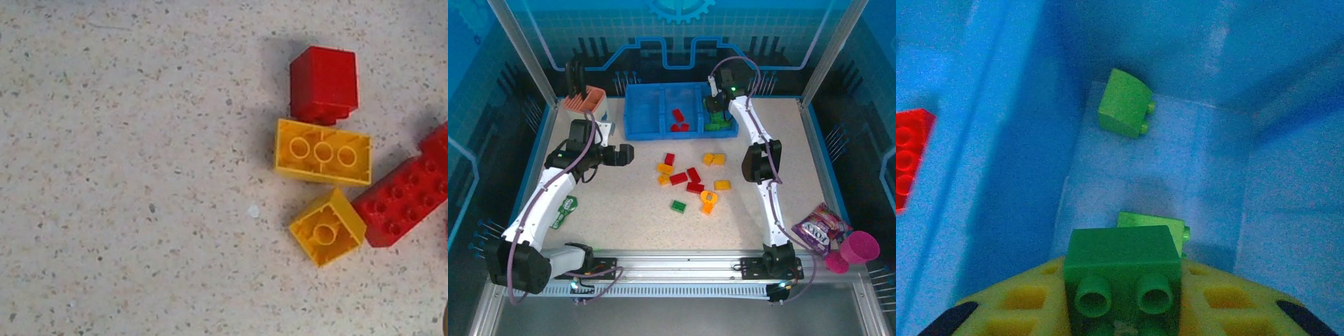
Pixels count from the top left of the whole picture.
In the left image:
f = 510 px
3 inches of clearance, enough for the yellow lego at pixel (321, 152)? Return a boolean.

True

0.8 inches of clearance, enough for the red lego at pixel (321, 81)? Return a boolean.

False

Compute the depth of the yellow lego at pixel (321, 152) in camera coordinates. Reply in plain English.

That's 12.5 inches.

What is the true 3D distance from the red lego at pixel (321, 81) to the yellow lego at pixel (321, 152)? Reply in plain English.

It comes to 1.7 inches.

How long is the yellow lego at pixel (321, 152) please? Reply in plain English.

Around 2.5 inches, longest side.

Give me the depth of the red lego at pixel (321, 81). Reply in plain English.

Looks like 12.4 inches.

